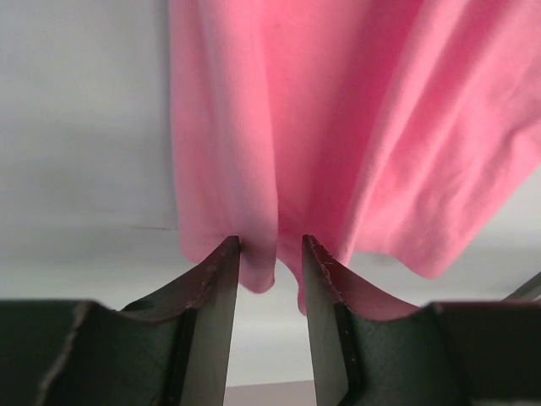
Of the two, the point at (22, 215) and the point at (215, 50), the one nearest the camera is the point at (215, 50).
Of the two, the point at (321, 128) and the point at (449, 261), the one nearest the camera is the point at (321, 128).
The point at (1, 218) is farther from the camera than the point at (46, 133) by 0.025 m.
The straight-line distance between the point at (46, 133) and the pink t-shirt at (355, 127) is 0.123 m.
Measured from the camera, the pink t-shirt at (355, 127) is 0.137 m away.
